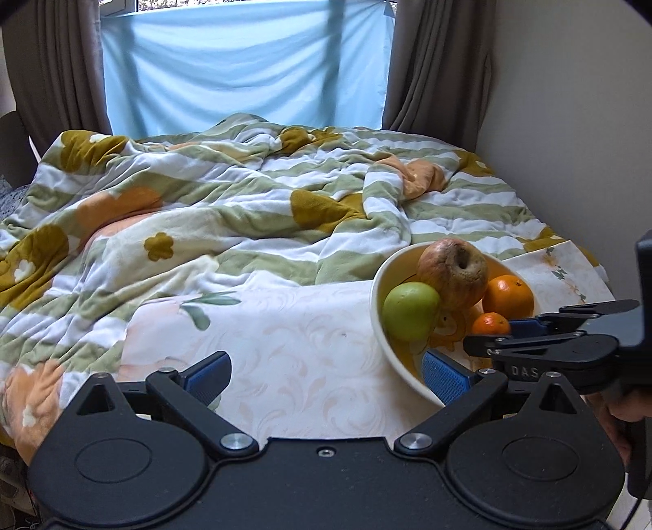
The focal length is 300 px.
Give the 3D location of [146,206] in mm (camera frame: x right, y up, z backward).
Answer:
(-446, 193, -640)

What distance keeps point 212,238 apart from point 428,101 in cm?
112.2

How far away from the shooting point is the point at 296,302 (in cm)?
29.6

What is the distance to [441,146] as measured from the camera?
1.059 meters

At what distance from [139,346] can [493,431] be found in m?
0.283

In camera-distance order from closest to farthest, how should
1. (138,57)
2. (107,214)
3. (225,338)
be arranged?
(225,338), (107,214), (138,57)

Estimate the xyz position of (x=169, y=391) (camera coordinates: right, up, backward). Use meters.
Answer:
(-0.047, -0.032, -0.079)

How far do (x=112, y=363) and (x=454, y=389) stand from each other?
498 millimetres

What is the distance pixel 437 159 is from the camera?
90.4 centimetres

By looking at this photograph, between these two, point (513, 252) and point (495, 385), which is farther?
point (513, 252)

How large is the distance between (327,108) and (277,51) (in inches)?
14.55

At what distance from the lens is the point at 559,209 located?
31.99 inches

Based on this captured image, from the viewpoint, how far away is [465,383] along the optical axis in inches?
3.78

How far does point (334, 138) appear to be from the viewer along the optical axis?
937mm

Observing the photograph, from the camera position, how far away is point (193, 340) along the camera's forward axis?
0.835 feet

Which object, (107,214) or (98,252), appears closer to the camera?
(98,252)

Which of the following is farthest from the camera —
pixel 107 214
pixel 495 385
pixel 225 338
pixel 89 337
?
pixel 107 214

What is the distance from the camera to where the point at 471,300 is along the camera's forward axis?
254 mm

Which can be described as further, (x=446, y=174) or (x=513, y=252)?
(x=446, y=174)

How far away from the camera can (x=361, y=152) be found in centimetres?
88.8

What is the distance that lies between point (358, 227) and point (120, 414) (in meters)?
0.557

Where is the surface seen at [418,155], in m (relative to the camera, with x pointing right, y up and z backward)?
(0.322, 0.454, -0.968)

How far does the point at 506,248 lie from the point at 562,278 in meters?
0.259
